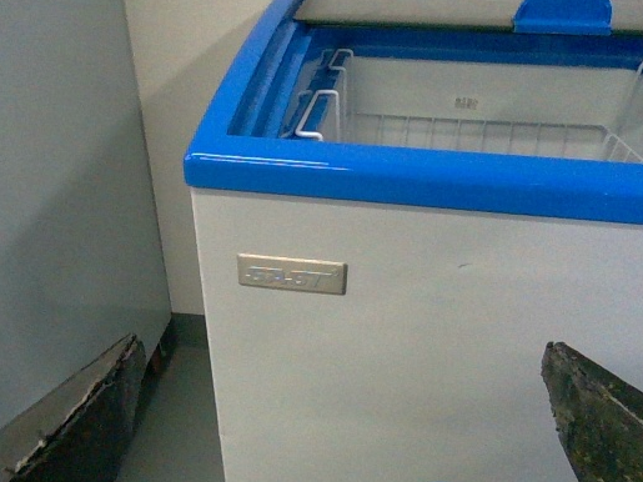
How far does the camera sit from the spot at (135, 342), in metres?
0.095
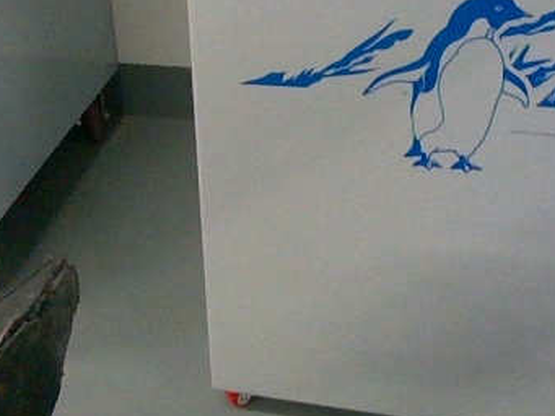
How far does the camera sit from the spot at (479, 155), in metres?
0.385
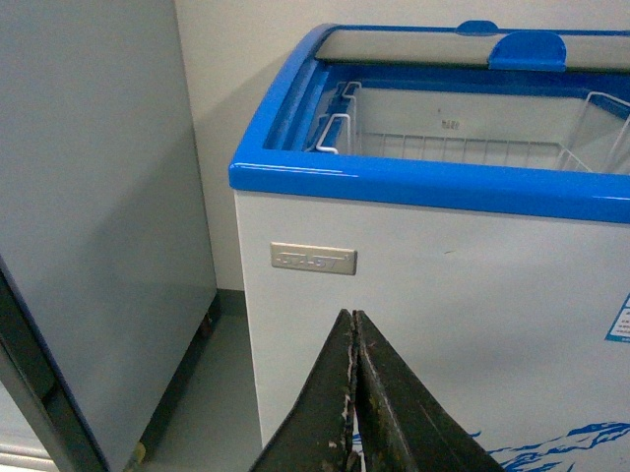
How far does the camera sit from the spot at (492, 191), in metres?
0.261
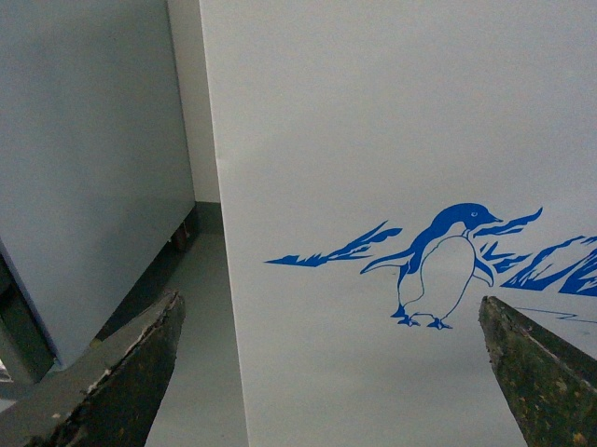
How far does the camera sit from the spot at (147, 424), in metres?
0.083
